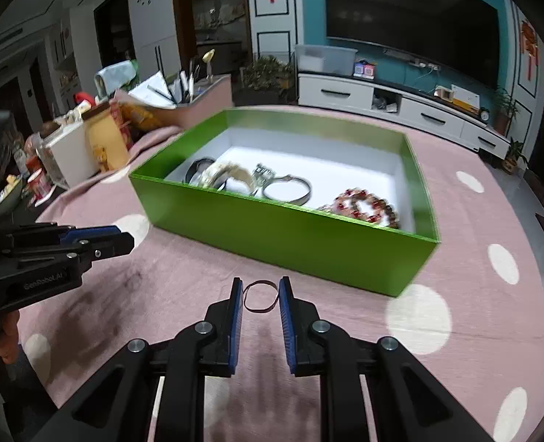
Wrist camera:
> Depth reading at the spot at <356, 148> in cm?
29.3 cm
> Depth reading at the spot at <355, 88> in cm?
143.2 cm
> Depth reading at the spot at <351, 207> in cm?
24.6 cm
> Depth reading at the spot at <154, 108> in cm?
40.6 cm
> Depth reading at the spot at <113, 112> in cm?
35.5 cm
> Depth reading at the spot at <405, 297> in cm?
16.7 cm
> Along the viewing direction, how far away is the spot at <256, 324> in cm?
16.0 cm
